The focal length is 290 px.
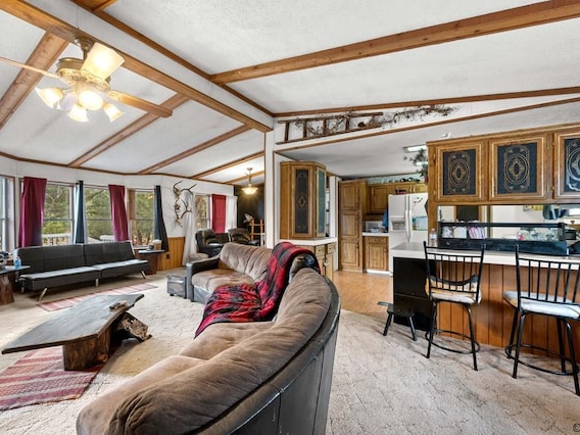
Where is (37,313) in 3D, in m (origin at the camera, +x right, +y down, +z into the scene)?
(-3.27, 1.25, 3.70)

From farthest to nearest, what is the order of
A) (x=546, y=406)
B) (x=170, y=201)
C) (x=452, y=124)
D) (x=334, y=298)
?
(x=170, y=201) → (x=452, y=124) → (x=546, y=406) → (x=334, y=298)

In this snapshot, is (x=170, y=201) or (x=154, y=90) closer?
(x=154, y=90)

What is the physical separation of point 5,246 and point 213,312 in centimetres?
483

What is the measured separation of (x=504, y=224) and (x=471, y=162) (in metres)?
0.69

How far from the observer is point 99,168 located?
6.25 metres

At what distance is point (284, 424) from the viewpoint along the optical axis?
0.77 metres

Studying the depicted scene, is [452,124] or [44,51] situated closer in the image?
[44,51]

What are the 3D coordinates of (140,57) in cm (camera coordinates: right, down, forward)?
(-129, -137, 246)

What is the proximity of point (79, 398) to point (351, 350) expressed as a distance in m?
2.14

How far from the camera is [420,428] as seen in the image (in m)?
1.68

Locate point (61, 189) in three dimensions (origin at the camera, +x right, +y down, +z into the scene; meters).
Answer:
(-4.70, -0.57, 5.89)

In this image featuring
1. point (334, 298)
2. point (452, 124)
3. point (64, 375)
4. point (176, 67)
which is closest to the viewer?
point (334, 298)

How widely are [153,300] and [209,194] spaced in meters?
4.51

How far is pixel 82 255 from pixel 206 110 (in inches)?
143

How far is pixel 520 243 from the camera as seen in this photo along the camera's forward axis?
2.67m

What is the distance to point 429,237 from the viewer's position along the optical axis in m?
3.19

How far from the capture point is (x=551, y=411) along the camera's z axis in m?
1.84

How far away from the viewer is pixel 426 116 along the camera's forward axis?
134 inches

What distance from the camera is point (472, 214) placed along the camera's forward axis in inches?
175

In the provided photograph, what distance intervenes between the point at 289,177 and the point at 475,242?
2.75m

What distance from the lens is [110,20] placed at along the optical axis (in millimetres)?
2236
